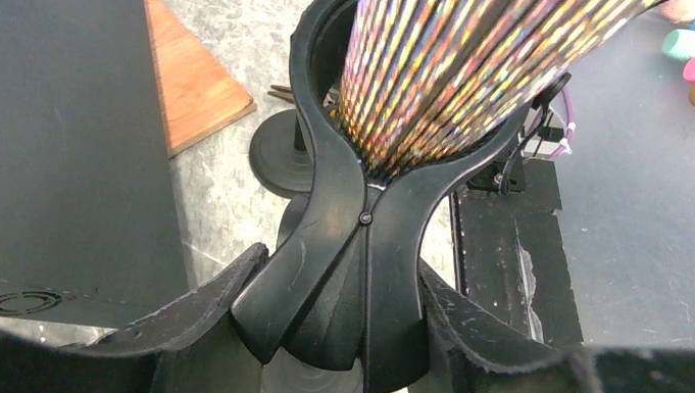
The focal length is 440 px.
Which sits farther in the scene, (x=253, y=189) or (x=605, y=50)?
(x=605, y=50)

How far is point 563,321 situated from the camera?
425 millimetres

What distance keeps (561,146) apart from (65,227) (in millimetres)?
510

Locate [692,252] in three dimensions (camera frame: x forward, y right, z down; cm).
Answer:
(48.8, 39.6, 6.4)

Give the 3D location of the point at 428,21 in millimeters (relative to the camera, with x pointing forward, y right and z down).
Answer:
(69, 13, -27)

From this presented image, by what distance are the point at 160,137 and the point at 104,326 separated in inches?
7.43

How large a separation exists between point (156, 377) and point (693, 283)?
58.3 cm

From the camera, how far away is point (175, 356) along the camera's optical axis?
0.212 ft

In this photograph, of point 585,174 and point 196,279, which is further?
point 585,174

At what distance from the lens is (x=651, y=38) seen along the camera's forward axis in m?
0.67

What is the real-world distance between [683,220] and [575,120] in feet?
0.57

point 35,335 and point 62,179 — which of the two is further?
point 35,335

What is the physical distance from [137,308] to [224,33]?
1.230 feet

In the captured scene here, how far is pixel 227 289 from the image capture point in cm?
10.4

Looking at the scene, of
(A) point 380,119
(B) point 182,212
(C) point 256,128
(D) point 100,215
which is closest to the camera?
(A) point 380,119

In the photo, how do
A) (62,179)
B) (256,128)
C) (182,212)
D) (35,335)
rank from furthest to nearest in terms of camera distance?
(256,128)
(182,212)
(35,335)
(62,179)

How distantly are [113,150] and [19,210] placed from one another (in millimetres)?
116

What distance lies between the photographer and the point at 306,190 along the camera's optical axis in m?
0.44

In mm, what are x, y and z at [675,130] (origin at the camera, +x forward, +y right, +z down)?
(578, 442, -90)

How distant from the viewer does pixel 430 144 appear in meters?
0.09

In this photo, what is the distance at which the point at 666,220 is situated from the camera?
0.50 metres

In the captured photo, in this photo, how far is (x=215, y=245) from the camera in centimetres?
42.2

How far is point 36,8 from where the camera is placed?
328 mm
